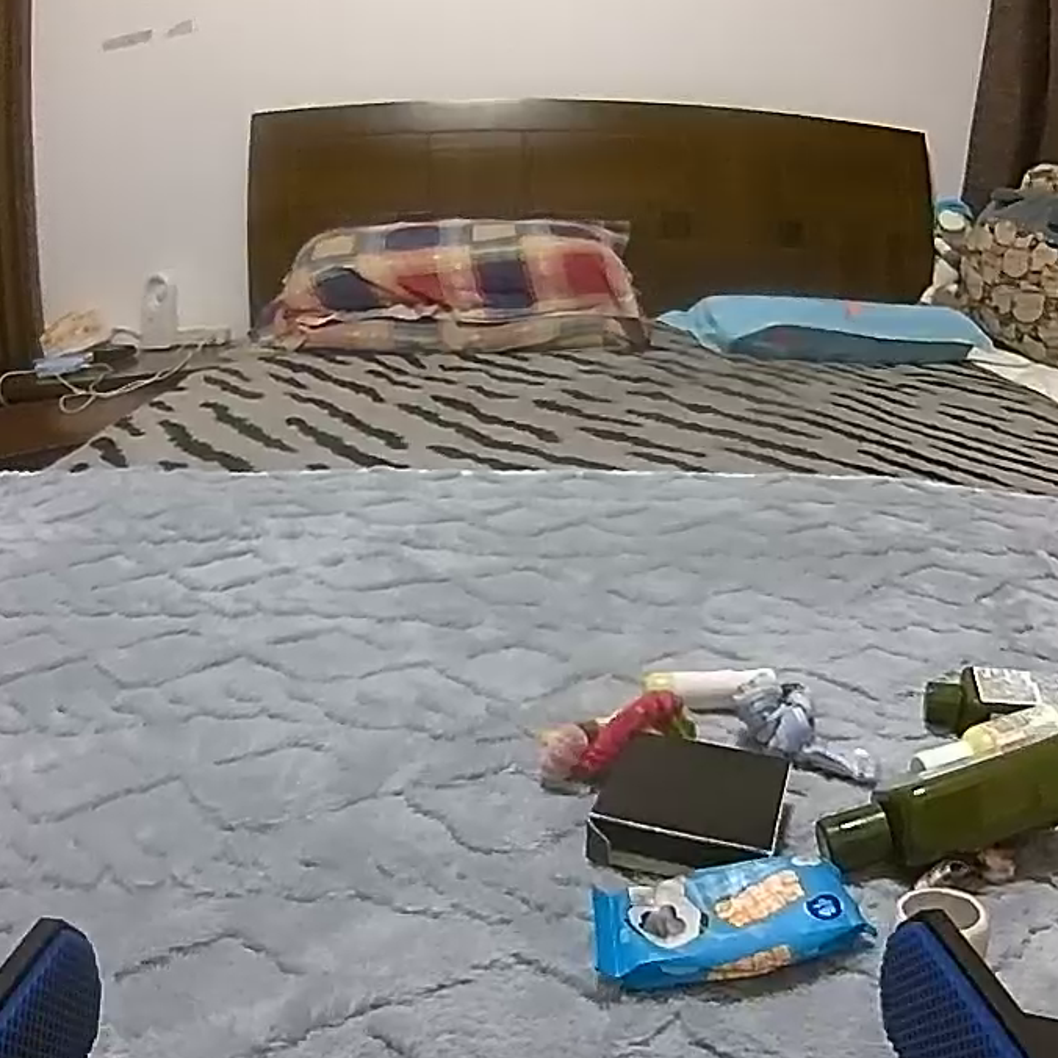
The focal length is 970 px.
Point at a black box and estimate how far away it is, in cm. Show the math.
Pixel: (692, 805)
Opposite edges: (593, 800), (787, 812)
Apparent size = √((787 − 593)² + (812 − 800)²) = 194 px
Actual size ≈ 7.6 cm
Depth = focal length × actual size ÷ apparent size = 970 × 7.6 ÷ 194 = 38.0 cm
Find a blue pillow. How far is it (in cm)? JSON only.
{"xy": [841, 331], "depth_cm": 155.0}
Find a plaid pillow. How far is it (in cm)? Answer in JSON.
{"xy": [465, 280], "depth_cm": 158.8}
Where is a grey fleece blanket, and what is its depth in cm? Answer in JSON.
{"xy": [215, 742], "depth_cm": 43.6}
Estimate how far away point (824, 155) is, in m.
1.799
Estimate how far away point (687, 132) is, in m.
1.792
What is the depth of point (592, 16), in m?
1.726
